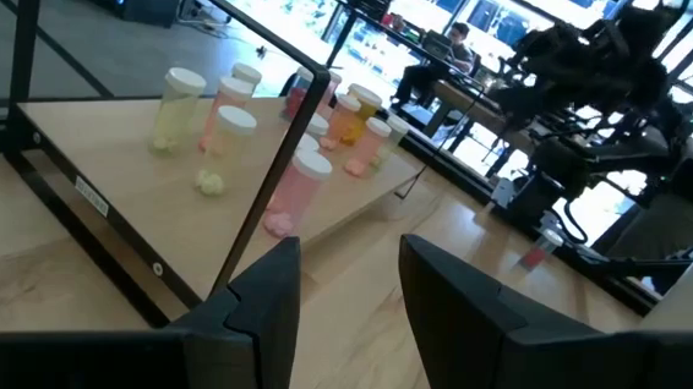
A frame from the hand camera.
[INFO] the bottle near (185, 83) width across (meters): 0.023
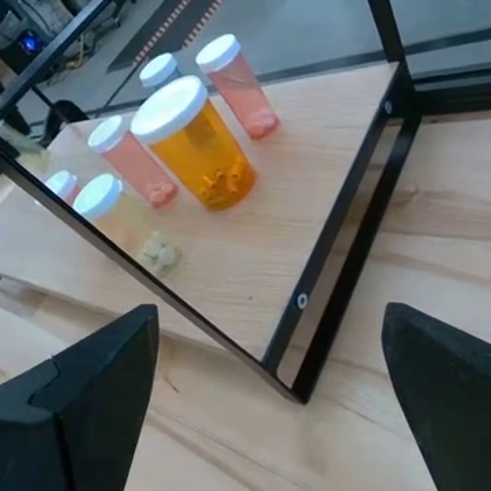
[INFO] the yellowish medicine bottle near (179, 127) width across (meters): 0.038
